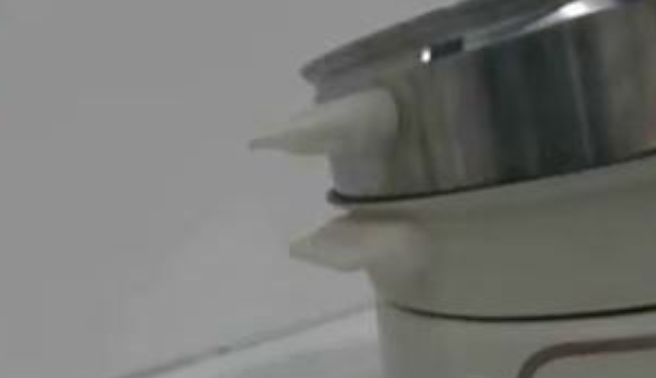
**Question:** Does pixel (202, 253) fall at a range of less than 900 mm from the camera?
**Answer:** yep

**Question:** i need the depth for pixel (168, 109)
In millimetres, please.
**Answer:** In camera coordinates, pixel (168, 109) has a depth of 672 mm.

**Question:** Tell me how far it is between pixel (204, 133) and pixel (314, 3). In millimetres, please.
**Answer:** Taking depth into account, pixel (204, 133) and pixel (314, 3) are 158 mm apart.

**Question:** Can you tell how far pixel (204, 133) is from the camera in millimetres?
**Answer:** The depth of pixel (204, 133) is 682 mm.

**Question:** Camera-to-pixel (98, 102) range in millimetres?
**Answer:** The scene depth at pixel (98, 102) is 655 mm.

